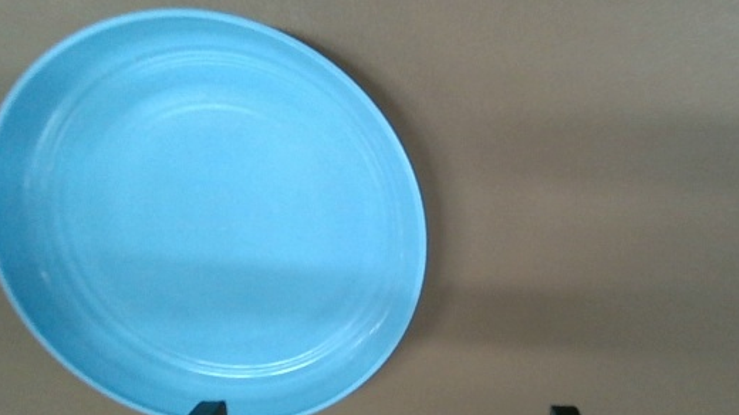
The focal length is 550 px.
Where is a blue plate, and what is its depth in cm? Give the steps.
Pixel: (206, 218)
Endpoints: (18, 79), (389, 357)
Apparent size = sqrt((389 - 18)^2 + (357 - 79)^2) = 464 px
Actual size: about 20.1 cm
Distance from the camera = focal length * actual size / apparent size = 550 * 20.1 / 464 = 23.8 cm
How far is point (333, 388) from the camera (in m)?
0.27
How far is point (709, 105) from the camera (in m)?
0.25
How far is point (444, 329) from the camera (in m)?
0.28
